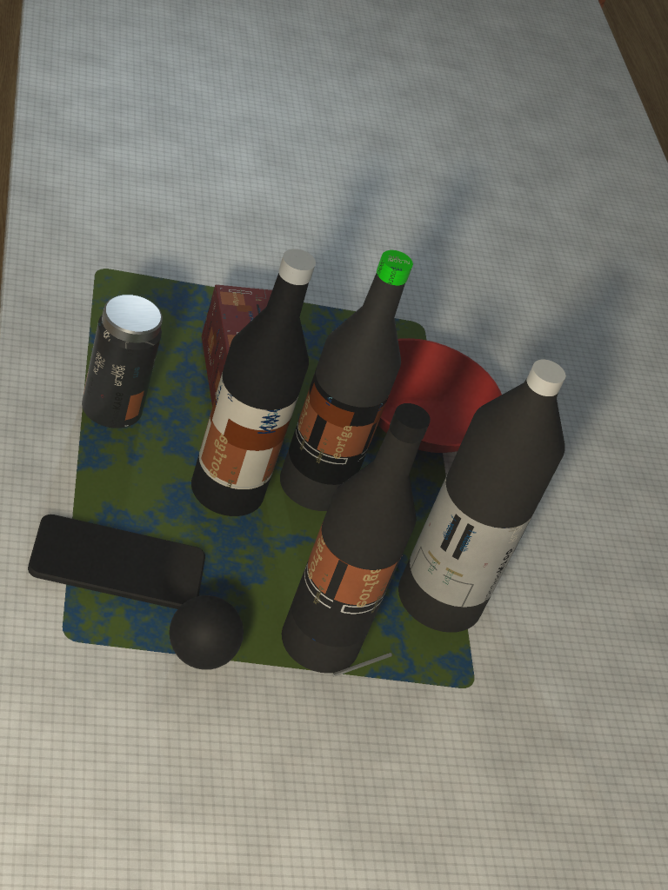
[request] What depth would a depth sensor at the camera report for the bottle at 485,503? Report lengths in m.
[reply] 1.41
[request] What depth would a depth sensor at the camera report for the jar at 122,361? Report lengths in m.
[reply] 1.53
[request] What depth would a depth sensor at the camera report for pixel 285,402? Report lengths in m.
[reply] 1.46
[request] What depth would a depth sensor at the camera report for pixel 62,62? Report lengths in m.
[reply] 2.06
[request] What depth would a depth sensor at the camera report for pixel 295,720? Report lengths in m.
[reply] 1.40
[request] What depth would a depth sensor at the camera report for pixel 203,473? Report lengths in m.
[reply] 1.54
